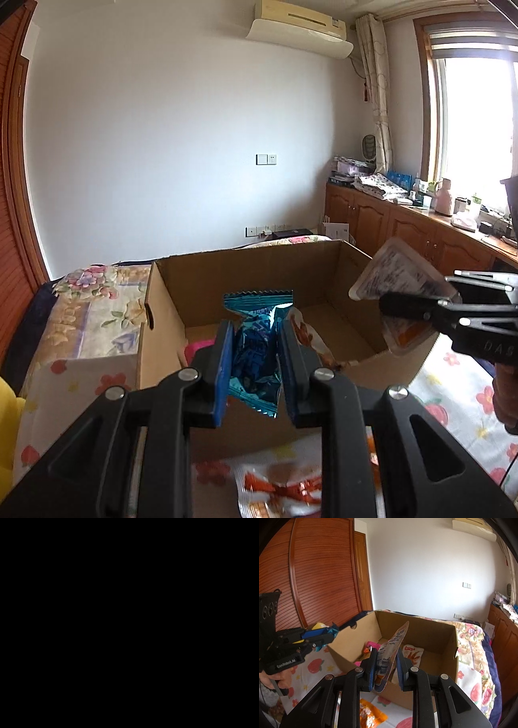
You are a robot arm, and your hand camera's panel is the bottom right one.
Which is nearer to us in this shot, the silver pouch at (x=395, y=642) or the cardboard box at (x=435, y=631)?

silver pouch

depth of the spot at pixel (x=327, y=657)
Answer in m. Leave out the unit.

0.330

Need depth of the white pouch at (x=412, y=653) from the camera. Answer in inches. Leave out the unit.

12.2

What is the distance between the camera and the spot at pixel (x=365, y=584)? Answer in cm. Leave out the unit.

194.0

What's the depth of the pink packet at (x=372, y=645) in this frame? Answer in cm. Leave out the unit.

33.3

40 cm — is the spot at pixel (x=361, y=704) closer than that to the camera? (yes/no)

Yes.

